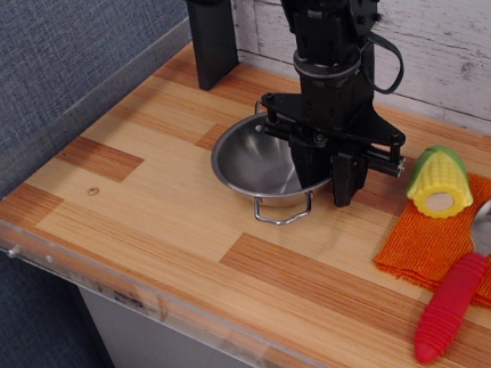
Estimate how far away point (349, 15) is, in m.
0.376
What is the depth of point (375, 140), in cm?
42.5
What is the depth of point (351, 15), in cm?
37.5
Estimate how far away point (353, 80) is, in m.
0.423
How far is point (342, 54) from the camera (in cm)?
39.6
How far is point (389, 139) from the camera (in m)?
0.423
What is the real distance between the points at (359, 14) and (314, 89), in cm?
5.5
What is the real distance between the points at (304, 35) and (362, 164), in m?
0.095
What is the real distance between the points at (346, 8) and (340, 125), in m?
0.074
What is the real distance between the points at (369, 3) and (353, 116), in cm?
7.4
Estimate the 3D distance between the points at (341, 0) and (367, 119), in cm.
8.0
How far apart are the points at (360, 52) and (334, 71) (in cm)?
3.1
